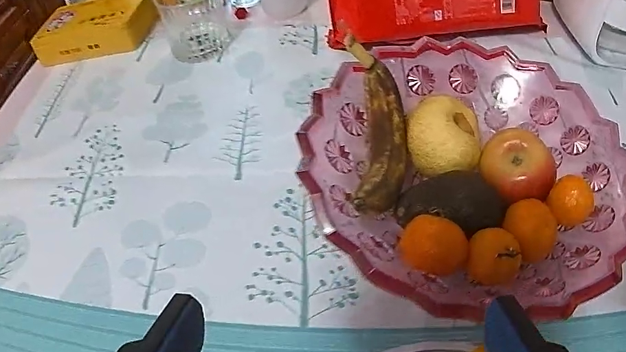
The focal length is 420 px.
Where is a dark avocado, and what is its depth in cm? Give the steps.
Position in the image: (451, 202)
Edges: (401, 192), (507, 209)
Apparent size = sqrt((507 - 401)^2 + (209 - 192)^2) = 107 px
Actual size: about 8.1 cm
Depth = focal length * actual size / apparent size = 420 * 8.1 / 107 = 31.8 cm
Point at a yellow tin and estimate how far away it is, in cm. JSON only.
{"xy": [94, 27], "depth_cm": 47.8}
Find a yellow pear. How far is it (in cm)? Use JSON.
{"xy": [441, 137], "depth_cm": 32.0}
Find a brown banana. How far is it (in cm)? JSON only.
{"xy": [386, 137], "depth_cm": 33.3}
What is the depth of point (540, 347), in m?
0.085
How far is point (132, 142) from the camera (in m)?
0.407
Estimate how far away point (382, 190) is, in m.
0.294
